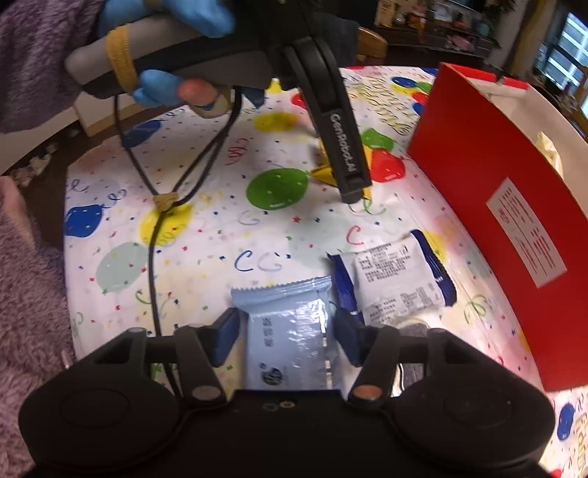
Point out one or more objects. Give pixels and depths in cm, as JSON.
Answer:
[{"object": "red cardboard box", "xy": [489, 206], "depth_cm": 17.3}, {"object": "light blue snack packet", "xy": [285, 324], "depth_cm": 13.6}]

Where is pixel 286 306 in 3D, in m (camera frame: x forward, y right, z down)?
(0.141, -0.001, 0.029)

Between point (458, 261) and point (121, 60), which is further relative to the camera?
point (458, 261)

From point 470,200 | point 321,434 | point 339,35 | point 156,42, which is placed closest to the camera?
point 321,434

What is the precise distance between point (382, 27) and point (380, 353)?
2.676m

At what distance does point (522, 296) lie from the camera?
0.160m

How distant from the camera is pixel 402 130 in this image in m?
0.269

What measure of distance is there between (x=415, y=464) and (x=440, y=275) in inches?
6.35

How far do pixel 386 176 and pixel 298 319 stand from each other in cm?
16.3

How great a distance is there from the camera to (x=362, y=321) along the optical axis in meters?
0.163

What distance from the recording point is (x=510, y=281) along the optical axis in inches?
6.69

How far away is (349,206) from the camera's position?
21.4 cm

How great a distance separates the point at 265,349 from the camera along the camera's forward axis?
13.0 centimetres

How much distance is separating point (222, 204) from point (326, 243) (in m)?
0.088

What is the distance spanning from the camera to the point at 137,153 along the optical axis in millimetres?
244

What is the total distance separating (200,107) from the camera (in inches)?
5.94

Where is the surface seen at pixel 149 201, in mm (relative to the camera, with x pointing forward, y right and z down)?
(214, -121, -42)

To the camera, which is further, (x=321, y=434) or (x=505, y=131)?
(x=505, y=131)
